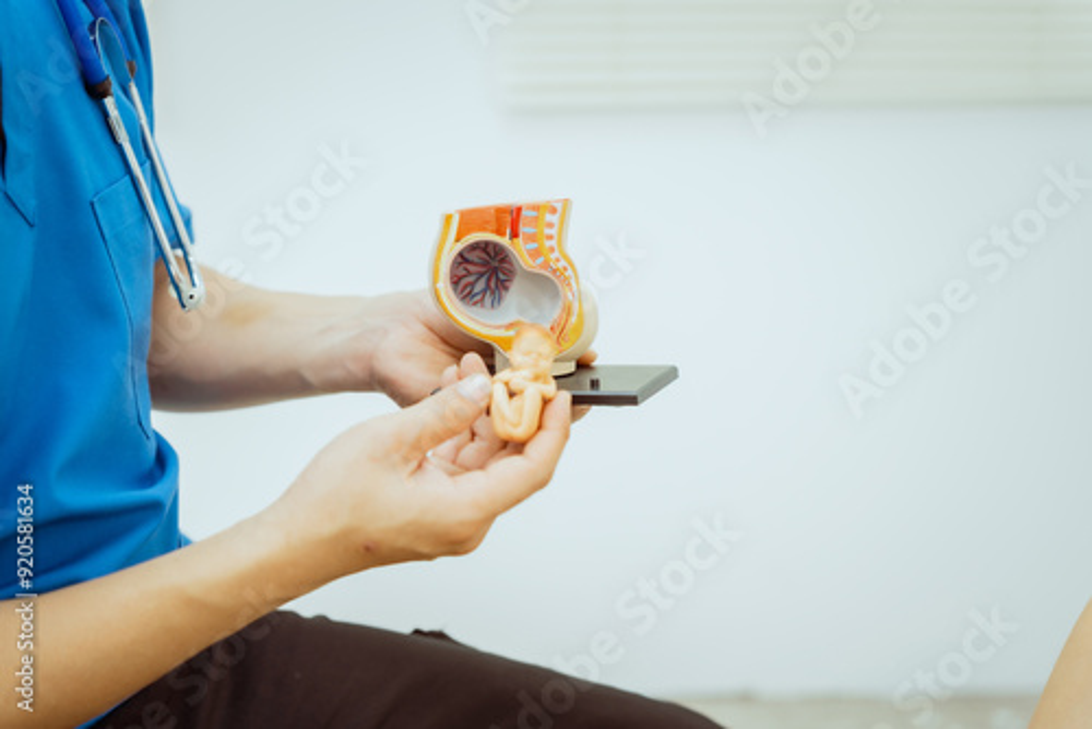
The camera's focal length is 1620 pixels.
Find the depth of the anatomical model located at (525, 385).
[A] 128.6 inches [B] 18.8 inches [C] 35.7 inches [D] 67.8 inches
Answer: C
How far are the surface at (287, 376) and the anatomical model located at (525, 385) from each other?
[A] 2.3 inches [B] 4.7 inches [C] 19.0 inches [D] 9.4 inches
Answer: D
Which is nearer to the camera, would you say: the surface at (36, 529) or the surface at (520, 252)?
[A] the surface at (36, 529) [B] the surface at (520, 252)
Answer: A
Which sits further from the lens, the surface at (287, 376) or the surface at (378, 481)?
[A] the surface at (378, 481) [B] the surface at (287, 376)
Answer: B
How much distance lies between the surface at (520, 252) and the surface at (378, 481), point to point?
[A] 22.2 inches [B] 10.6 inches [C] 97.1 inches [D] 46.5 inches
Answer: B
